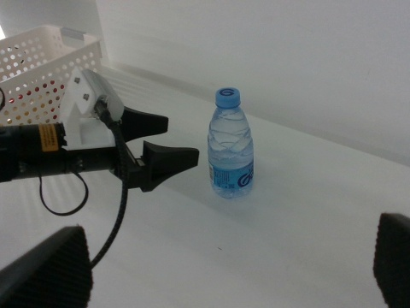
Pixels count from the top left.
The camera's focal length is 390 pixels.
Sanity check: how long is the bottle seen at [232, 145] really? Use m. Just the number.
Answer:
0.162
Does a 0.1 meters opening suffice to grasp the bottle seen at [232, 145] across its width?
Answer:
yes
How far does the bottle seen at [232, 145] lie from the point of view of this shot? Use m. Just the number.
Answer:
0.525
